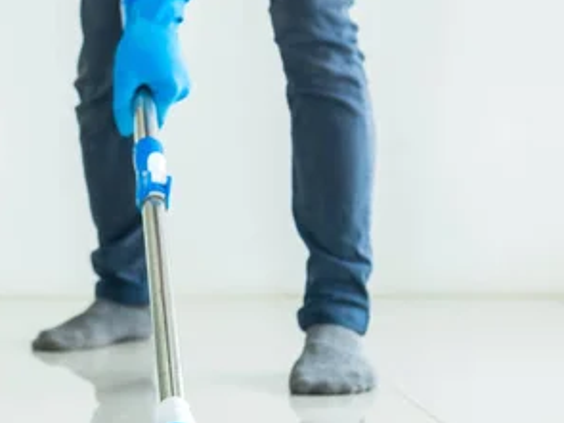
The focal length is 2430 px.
In this image, the depth of the grey sock at [96, 328] is roughly 382 centimeters.
